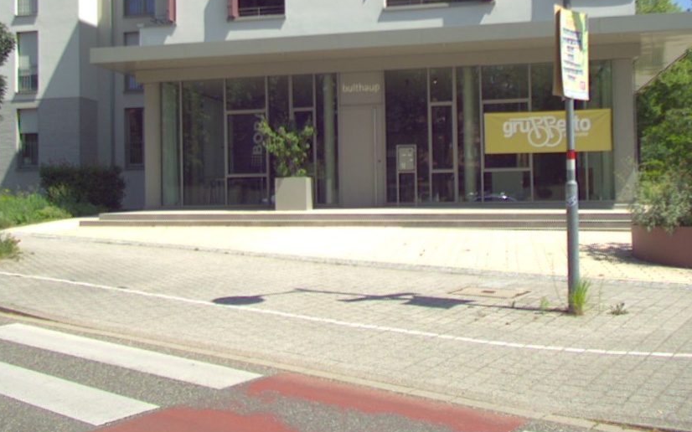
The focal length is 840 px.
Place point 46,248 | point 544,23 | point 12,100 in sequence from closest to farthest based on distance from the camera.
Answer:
point 46,248 → point 544,23 → point 12,100

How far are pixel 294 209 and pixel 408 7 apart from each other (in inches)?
233

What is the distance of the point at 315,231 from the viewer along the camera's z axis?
17933mm

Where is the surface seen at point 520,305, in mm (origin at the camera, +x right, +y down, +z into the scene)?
(1812, 897, 8954)

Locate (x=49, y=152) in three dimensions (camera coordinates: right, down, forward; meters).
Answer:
(-11.05, -2.29, 30.40)

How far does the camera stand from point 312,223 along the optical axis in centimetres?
1840

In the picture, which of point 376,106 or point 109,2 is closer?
point 376,106

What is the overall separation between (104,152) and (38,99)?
3.09 meters

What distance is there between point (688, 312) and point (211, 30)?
16748 millimetres

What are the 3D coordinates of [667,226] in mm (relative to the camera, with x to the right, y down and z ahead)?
(4530, 129, 12224)

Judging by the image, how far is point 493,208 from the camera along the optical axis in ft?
69.4

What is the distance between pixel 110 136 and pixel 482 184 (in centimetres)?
1629

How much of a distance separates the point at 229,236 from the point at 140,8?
17.1 m

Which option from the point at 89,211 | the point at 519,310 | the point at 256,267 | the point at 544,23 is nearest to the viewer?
the point at 519,310

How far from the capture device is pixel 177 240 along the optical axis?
16562mm

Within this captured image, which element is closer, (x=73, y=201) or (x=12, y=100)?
(x=73, y=201)

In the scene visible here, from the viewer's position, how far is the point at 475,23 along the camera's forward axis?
69.1 ft

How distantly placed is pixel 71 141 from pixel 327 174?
1259cm

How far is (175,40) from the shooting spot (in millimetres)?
22540

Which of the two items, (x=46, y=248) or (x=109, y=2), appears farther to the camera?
(x=109, y=2)

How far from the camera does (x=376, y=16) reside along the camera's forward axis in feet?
70.7

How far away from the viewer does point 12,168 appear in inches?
1209

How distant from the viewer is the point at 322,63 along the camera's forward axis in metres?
21.7
